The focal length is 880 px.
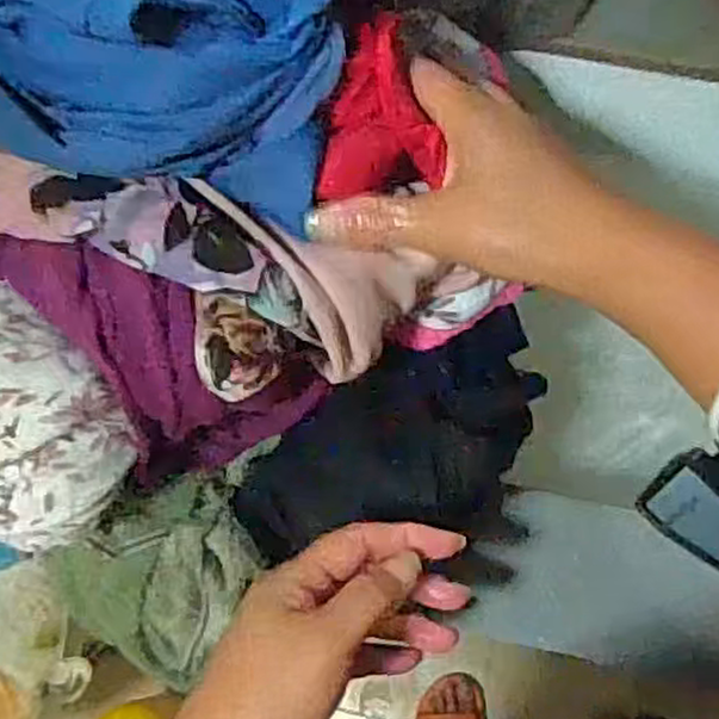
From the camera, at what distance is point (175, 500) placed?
1.477ft

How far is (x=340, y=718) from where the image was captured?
126.2 cm

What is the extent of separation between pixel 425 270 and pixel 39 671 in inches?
28.81

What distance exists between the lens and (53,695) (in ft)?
3.057

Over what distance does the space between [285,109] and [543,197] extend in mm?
106

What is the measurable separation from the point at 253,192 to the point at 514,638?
0.282 metres

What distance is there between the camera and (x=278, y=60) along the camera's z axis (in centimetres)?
33.9

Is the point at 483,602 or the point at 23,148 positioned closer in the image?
the point at 23,148

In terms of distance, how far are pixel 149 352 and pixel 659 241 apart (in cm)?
20.5

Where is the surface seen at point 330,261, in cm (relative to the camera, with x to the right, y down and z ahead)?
(-1.2, -4.2, 37.8)

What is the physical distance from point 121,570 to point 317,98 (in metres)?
0.249

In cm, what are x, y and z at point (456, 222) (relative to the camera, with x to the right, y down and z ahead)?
(3.9, -5.4, 34.4)

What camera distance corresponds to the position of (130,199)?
0.351 meters

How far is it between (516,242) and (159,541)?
0.234 metres

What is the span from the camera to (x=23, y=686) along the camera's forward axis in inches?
35.97

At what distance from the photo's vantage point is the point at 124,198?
351 mm

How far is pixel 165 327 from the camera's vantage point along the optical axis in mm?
357

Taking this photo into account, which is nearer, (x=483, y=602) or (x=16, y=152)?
(x=16, y=152)

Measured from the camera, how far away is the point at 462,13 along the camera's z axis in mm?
539

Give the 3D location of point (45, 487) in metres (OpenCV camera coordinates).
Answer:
(-0.129, 0.053, 0.372)
